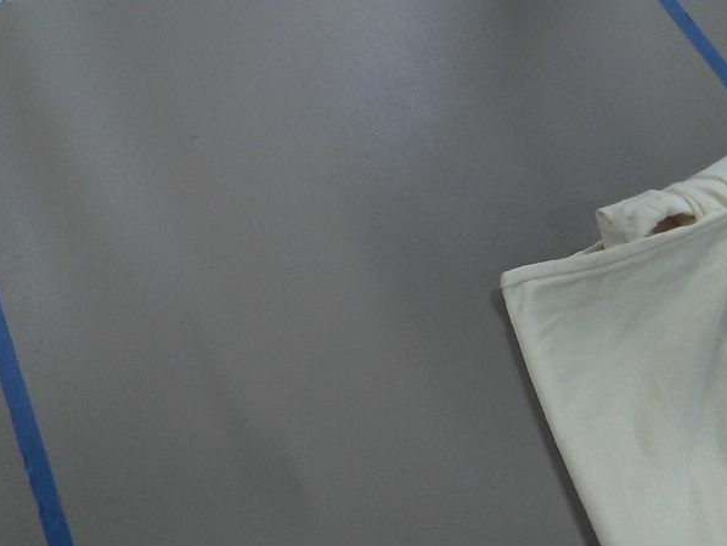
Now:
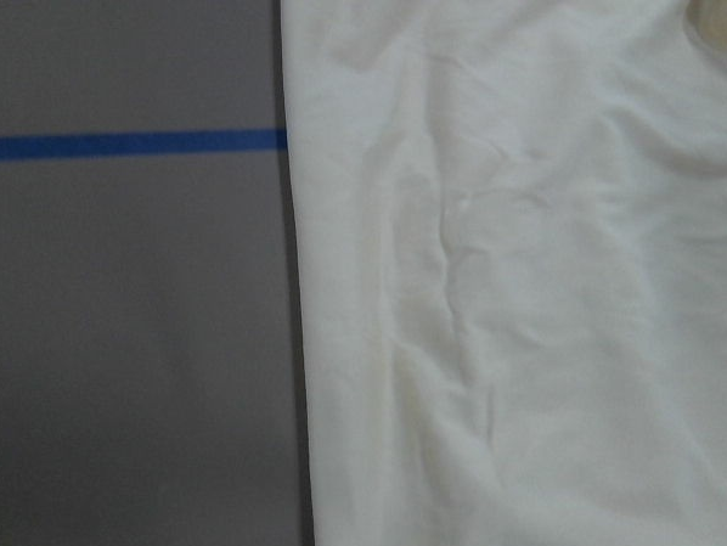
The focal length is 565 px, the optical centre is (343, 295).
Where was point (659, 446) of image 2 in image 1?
out of view
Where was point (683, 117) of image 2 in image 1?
out of view
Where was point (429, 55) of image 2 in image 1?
[715, 441]
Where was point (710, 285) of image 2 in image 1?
out of view
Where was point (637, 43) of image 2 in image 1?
out of view
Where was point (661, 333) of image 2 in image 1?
out of view
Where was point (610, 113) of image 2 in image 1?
out of view
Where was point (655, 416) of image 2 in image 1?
out of view
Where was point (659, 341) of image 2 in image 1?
out of view
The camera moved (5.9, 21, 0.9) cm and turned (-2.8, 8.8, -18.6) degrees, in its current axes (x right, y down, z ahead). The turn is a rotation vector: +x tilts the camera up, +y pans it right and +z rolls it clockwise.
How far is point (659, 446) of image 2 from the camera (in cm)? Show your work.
In image 1: out of view, so can't triangulate
Estimated depth ≈ 24.2 cm
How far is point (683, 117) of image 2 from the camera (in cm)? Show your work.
In image 1: out of view, so can't triangulate
Estimated depth ≈ 29.1 cm
